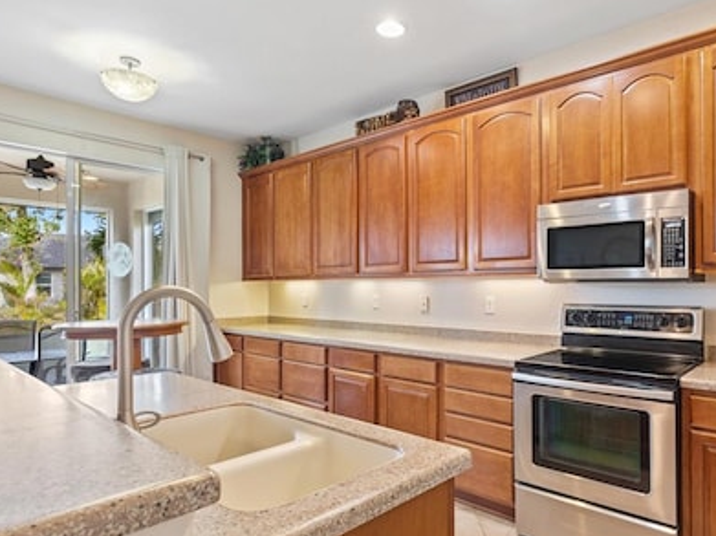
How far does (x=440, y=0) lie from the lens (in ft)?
8.17

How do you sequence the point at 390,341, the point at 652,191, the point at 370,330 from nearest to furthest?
the point at 652,191 < the point at 390,341 < the point at 370,330

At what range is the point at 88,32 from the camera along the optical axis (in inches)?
118

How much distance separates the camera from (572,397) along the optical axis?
2.13m

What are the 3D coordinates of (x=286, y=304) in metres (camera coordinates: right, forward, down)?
(-0.66, 5.07, 0.37)

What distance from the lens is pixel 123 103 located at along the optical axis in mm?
4148

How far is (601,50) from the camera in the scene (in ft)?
8.93

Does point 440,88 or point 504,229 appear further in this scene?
point 440,88

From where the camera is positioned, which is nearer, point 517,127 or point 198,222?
point 517,127

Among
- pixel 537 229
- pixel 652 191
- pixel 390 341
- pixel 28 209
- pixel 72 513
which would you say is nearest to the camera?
pixel 72 513

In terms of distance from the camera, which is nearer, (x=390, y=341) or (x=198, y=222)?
(x=390, y=341)

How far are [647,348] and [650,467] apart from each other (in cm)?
71

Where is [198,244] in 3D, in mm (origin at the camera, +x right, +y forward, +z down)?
(-1376, 4724, -203)

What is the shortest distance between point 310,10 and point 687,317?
97.5 inches

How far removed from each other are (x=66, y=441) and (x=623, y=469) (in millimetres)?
2114

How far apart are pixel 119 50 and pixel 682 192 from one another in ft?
10.5

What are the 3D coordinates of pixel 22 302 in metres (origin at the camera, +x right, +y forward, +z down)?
(-2.95, 4.97, 0.33)

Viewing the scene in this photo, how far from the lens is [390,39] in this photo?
291 cm

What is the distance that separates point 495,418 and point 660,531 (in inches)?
35.7

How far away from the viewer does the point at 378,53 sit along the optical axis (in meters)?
3.11

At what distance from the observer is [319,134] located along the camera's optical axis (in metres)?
4.74

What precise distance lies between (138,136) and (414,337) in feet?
9.39

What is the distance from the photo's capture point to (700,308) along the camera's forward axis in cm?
224
